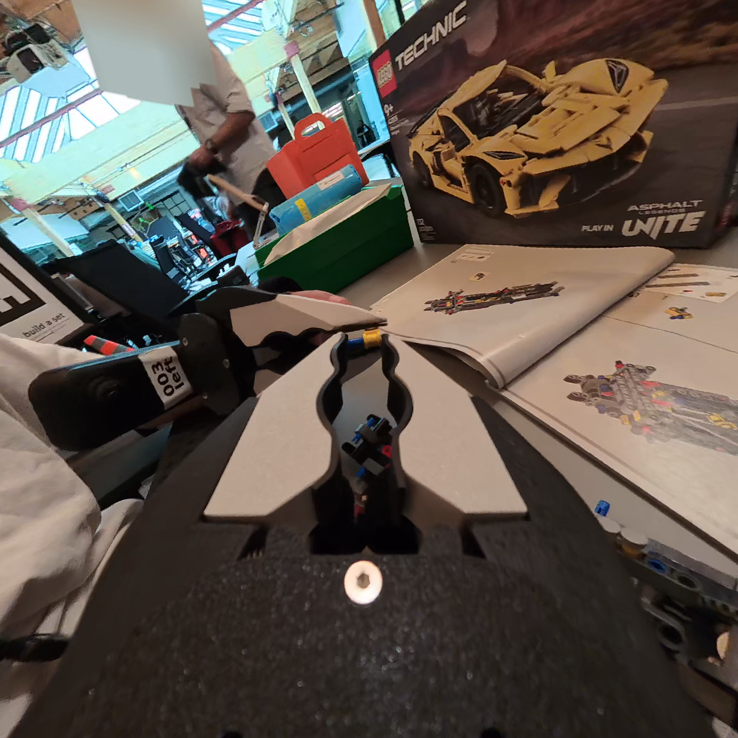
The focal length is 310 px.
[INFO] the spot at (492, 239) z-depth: 430 mm.
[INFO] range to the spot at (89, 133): 4645 mm.
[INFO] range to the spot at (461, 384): 269 mm.
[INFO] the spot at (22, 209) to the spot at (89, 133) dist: 1539 mm.
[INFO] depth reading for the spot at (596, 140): 275 mm.
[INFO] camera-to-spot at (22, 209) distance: 4695 mm.
